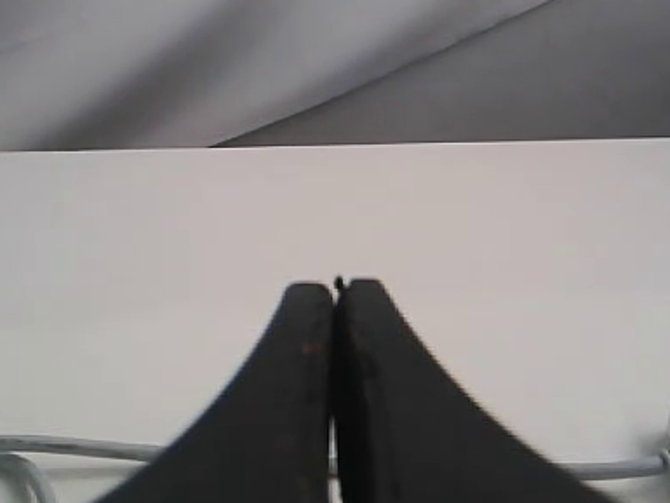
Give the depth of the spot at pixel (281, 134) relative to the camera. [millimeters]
878
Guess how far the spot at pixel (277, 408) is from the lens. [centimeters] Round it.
8
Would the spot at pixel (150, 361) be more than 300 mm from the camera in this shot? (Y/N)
Y
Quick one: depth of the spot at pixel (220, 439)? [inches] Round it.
3
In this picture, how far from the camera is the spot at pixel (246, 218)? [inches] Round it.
23
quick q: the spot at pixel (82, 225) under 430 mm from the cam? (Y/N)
N
